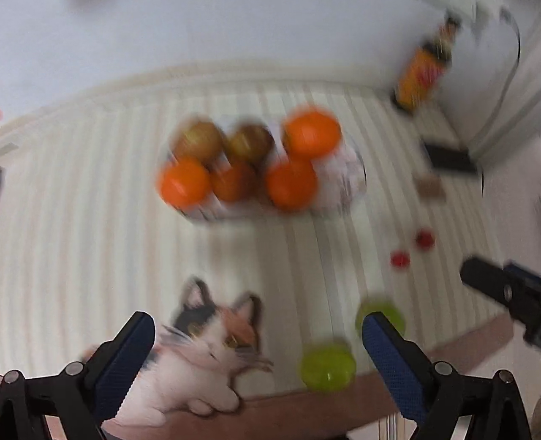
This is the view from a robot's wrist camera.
What depth would a depth sensor at the camera report for the striped counter at (85, 226) (centimeters)? It may not be in the frame, in which case answer "none".
Answer: about 29.6 centimeters
Work out how far the spot at (182, 182) is from the spot at (194, 420). In centimeters, please.
Answer: about 27.6 centimeters
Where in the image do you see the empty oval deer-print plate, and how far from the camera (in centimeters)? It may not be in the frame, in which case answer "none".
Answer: none
